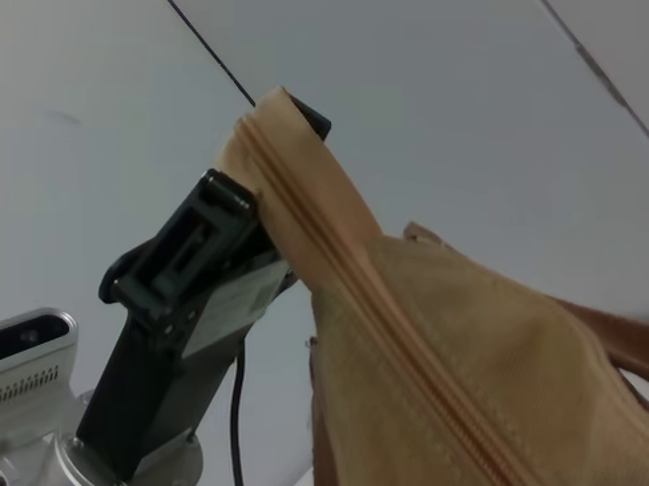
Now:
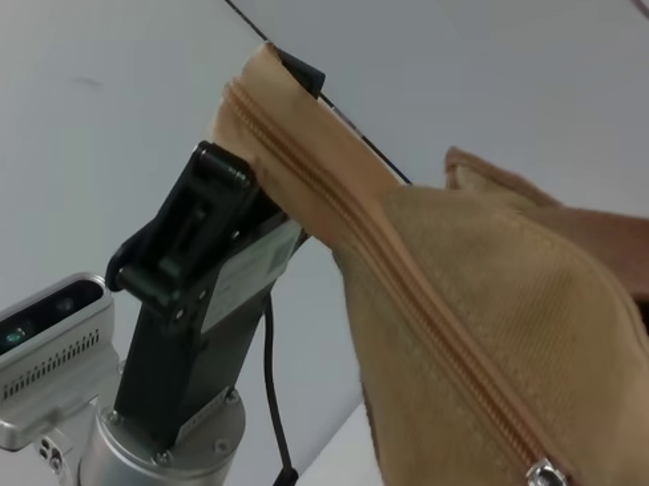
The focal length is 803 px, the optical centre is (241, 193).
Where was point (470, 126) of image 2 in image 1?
[442, 195]
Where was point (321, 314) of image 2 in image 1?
[281, 374]
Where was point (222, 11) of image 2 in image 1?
[208, 64]
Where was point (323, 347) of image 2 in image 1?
[281, 408]
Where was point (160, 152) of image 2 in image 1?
[133, 196]
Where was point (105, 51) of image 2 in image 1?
[88, 91]
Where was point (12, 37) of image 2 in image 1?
out of view
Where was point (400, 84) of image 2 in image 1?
[377, 148]
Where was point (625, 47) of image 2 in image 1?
[596, 128]
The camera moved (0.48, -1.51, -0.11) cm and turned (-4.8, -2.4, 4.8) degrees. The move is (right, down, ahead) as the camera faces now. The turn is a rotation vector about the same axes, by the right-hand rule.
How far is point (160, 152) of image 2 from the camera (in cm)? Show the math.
Match in image 1: (133, 196)
Lens distortion: small
Without the rotation = (133, 196) rotated by (4.8, 2.4, -4.8) degrees = (165, 136)
Parallax in y = 136 - 152 = -16 px
Pixels from centre = 136 - 193 = -57 px
Depth = (focal length * move down - pixels from centre * move ahead) / parallax = (803 * (-1.51) - (-57) * (-0.11)) / (-16) = (-1212.53 - 6.27) / (-16) = -1218.8 / (-16) = 76.2 cm
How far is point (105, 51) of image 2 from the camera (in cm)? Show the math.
Match in image 1: (88, 91)
Lens distortion: small
Without the rotation = (88, 91) rotated by (4.8, 2.4, -4.8) degrees = (110, 35)
Parallax in y = 35 - 51 = -16 px
Pixels from centre = 35 - 193 = -158 px
Depth = (focal length * move down - pixels from centre * move ahead) / parallax = (803 * (-1.51) - (-158) * (-0.11)) / (-16) = (-1212.53 - 17.38) / (-16) = -1229.91 / (-16) = 76.9 cm
